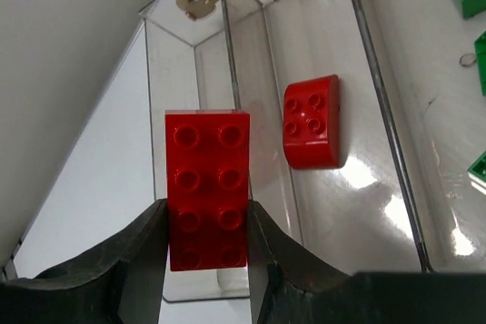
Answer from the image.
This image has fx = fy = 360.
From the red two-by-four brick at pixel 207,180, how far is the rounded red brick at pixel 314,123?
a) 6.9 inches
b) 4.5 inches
b

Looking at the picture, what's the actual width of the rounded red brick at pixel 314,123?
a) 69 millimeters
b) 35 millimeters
b

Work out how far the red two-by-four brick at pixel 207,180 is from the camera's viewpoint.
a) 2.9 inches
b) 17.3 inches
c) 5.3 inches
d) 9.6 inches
c

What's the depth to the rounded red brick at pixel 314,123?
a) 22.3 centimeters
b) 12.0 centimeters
a

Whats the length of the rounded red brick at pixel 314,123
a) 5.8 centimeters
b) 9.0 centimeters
a

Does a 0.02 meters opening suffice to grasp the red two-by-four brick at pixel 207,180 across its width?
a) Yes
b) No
b

